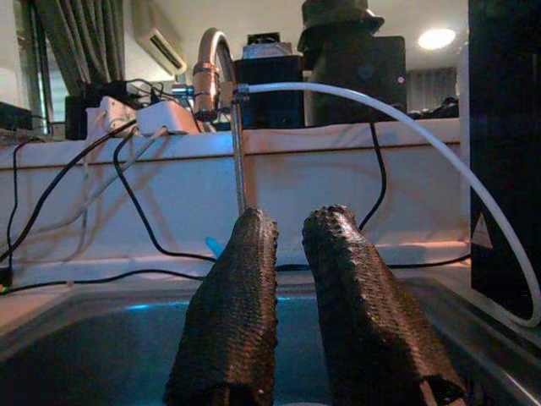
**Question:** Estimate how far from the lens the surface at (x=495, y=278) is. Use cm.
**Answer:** About 37.5 cm

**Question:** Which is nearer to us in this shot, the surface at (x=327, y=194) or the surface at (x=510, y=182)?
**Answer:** The surface at (x=510, y=182)

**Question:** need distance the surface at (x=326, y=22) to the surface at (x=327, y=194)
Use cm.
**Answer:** About 34.2 cm

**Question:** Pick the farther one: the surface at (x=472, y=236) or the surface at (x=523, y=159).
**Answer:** The surface at (x=472, y=236)

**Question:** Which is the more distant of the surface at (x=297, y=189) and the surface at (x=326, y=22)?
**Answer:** The surface at (x=326, y=22)

